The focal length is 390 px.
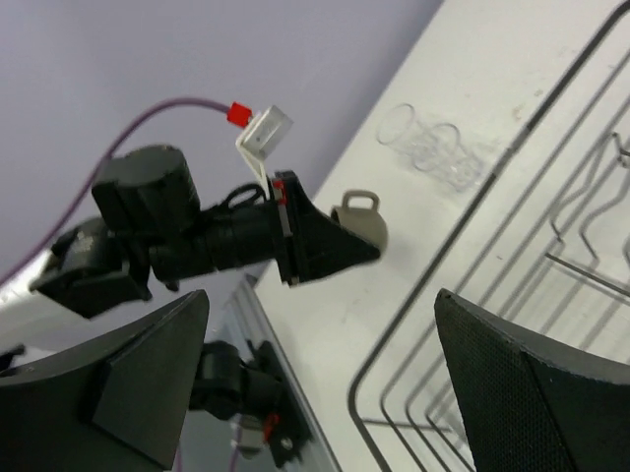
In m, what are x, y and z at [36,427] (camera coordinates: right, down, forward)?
(-0.045, 0.029, 0.060)

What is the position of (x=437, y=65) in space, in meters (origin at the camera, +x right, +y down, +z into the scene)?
(0.185, -0.286, 0.621)

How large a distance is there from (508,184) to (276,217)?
0.274 m

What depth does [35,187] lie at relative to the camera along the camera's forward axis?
0.591m

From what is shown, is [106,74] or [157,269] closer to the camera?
[157,269]

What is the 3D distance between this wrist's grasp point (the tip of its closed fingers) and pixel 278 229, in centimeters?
18.9

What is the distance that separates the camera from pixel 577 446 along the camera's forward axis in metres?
0.067

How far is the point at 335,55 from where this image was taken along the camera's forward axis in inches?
27.07

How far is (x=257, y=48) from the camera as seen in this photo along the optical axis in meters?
0.632

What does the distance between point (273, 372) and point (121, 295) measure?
1.094 ft

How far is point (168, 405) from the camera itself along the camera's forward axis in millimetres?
111

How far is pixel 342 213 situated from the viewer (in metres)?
0.394

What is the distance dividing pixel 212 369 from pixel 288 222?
10.54 inches

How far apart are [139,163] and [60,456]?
0.845ft

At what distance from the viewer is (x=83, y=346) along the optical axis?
9.2 centimetres

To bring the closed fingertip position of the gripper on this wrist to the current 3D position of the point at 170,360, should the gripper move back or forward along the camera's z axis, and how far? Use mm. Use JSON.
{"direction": "back", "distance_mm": 37}

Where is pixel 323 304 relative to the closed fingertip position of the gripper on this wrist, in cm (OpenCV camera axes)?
(0.2, 7.8, 44.8)

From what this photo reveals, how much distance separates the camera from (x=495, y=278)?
40.1cm

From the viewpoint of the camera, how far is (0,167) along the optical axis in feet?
1.847

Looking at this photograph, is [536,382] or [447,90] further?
[447,90]

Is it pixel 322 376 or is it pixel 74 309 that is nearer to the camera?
pixel 74 309

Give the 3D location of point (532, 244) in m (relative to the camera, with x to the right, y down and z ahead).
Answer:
(0.210, 0.002, 0.387)

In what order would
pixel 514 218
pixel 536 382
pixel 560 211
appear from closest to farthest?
pixel 536 382 → pixel 560 211 → pixel 514 218

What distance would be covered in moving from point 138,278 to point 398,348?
0.969 ft

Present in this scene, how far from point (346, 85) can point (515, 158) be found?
385 mm

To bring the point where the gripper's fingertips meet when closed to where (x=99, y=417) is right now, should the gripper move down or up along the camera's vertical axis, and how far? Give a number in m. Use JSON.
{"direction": "down", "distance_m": 0.018}

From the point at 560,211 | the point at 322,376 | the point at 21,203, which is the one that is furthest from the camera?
the point at 21,203
